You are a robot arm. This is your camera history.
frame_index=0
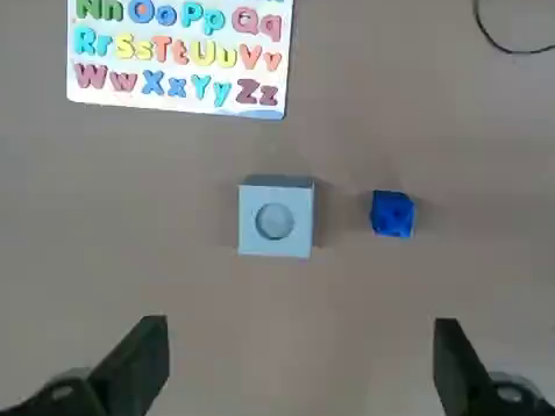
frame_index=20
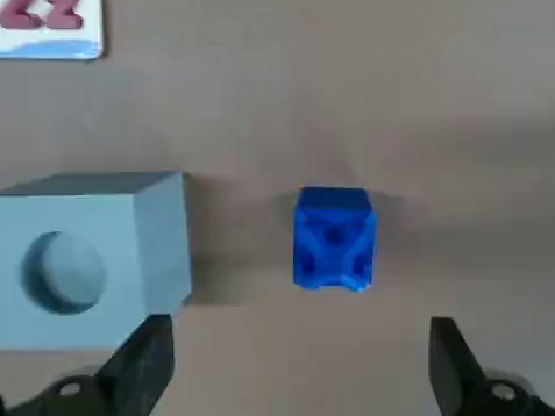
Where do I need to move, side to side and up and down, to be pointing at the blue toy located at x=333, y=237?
Shift 0.010 meters right and 0.007 meters up.
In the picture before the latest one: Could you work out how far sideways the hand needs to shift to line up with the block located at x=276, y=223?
Probably 0.065 meters left.
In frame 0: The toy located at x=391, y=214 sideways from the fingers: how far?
Looks like 0.081 meters right.
